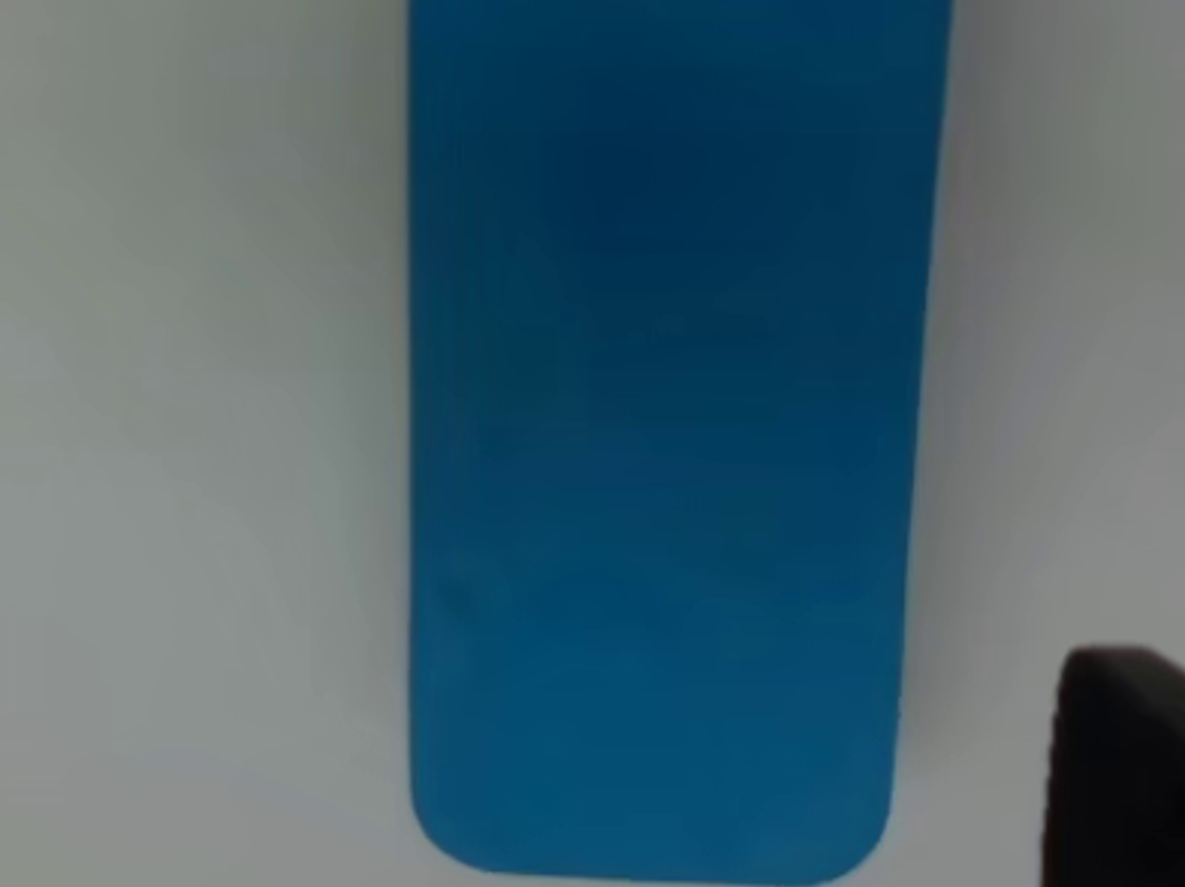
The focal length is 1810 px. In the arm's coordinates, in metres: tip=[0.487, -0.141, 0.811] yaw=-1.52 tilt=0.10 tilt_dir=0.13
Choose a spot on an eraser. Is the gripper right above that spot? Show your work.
Eraser: pixel (682, 336)
Where the gripper would land: (444, 416)
Offset right in the picture ≈ 0.023 m
Offset up in the picture ≈ 0.009 m
Picture right, in the arm's axes = (cos(yaw), sin(yaw)) = (cos(-1.52), sin(-1.52)) = (0.051, -0.999)
Picture up, in the arm's axes = (-sin(yaw), cos(yaw)) = (0.999, 0.051)
Move = offset right × picture right + offset up × picture up = 0.023 × (0.051, -0.999) + 0.009 × (0.999, 0.051) = (0.010, -0.023) m
Goal = tip + move = (0.487, -0.141) + (0.010, -0.023) = (0.497, -0.164) m
Length of the move = √(0.010² + (-0.023)²) = 0.025 m
Lined up (within 0.02 m)? 0.025 ≥ 0.02, so no
